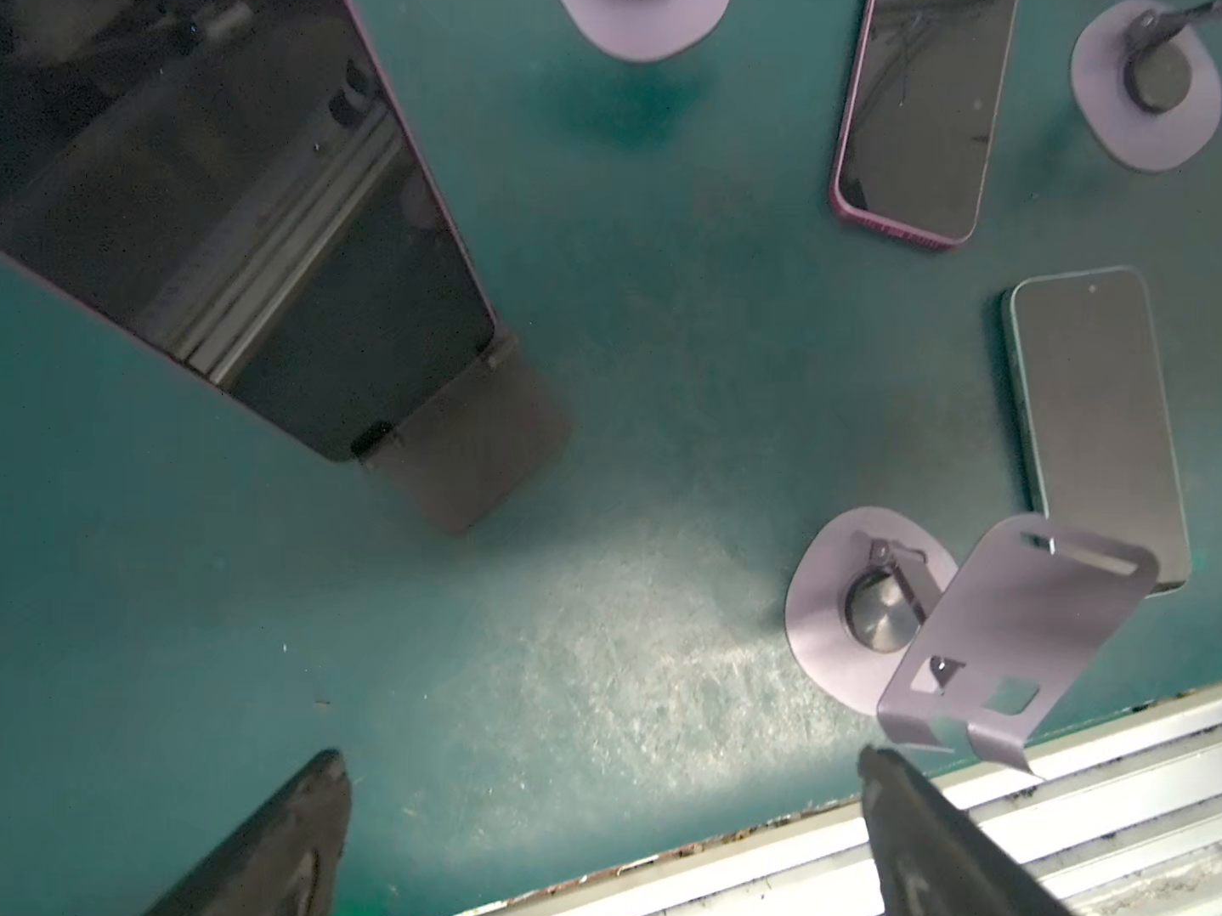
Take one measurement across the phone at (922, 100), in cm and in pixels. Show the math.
Real size ≈ 7.5 cm
Endpoints: (849, 87), (996, 114)
Apparent size = √((996 - 849)² + (114 - 87)²) = 149 px
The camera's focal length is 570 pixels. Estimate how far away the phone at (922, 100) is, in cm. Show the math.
Depth = focal length · real size / apparent size = 570 · 7.5 / 149 = 28.7 cm
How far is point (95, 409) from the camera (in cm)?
22.6
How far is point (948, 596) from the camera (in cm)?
18.1
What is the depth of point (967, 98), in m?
0.275
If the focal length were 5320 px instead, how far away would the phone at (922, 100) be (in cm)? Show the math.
Depth = focal length · real size / apparent size = 5320 · 7.5 / 149 = 267.8 cm
